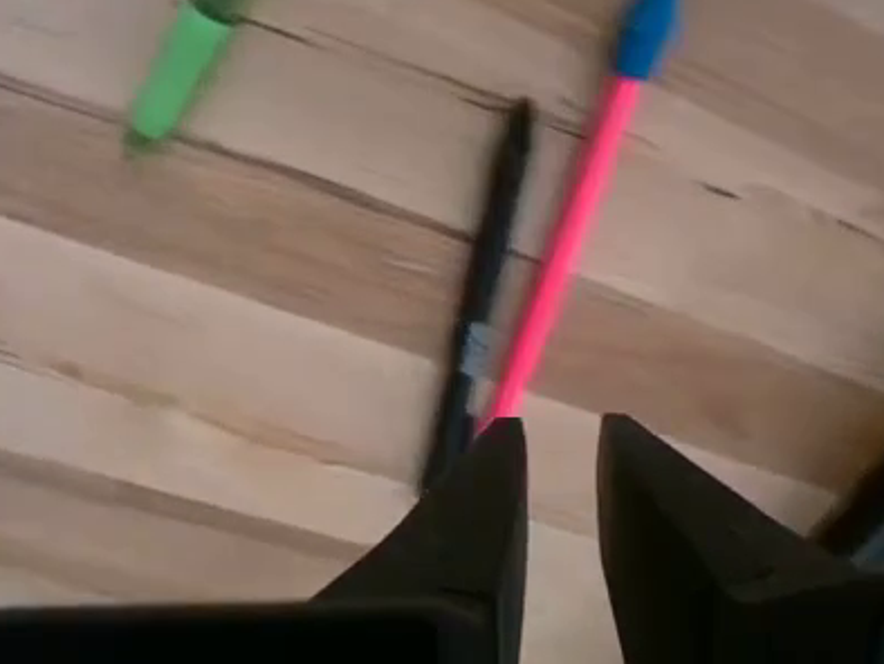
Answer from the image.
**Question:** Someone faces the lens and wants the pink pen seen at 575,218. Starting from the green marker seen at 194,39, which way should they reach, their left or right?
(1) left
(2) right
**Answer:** 1

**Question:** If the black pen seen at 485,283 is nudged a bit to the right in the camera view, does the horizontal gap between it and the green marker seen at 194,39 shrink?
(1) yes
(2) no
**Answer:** 2

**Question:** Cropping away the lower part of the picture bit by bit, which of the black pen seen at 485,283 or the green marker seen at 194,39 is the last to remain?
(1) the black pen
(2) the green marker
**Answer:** 2

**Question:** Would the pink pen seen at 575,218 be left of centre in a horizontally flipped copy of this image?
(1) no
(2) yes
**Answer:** 2

